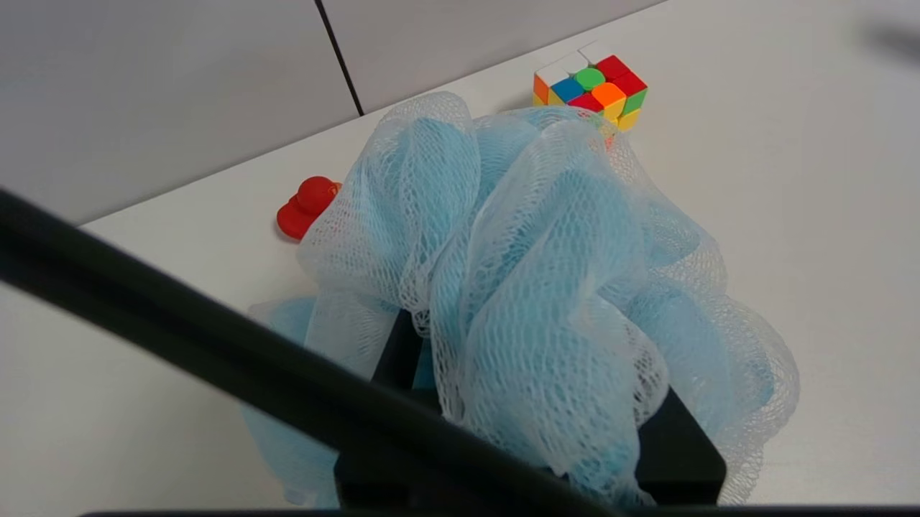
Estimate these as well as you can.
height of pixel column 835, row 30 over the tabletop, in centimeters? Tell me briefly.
Measured up from the tabletop, pixel column 835, row 30 is at 0.0 centimetres.
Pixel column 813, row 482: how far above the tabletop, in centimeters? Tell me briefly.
Measured up from the tabletop, pixel column 813, row 482 is at 0.0 centimetres.
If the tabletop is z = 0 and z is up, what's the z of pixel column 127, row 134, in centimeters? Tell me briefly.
Relative to the tabletop, the height of pixel column 127, row 134 is 6.4 centimetres.
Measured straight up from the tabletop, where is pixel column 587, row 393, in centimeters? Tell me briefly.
Relative to the tabletop, the height of pixel column 587, row 393 is 21.3 centimetres.
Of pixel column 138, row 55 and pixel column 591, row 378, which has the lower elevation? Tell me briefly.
Of pixel column 138, row 55 and pixel column 591, row 378, pixel column 138, row 55 is lower.
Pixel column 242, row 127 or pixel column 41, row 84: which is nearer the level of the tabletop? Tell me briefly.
The one that's lower is pixel column 242, row 127.
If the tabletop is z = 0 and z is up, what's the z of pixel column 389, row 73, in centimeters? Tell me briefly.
Pixel column 389, row 73 is 3.1 centimetres above the tabletop.
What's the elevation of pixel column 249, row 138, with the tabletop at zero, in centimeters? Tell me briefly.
Pixel column 249, row 138 is 2.0 centimetres above the tabletop.
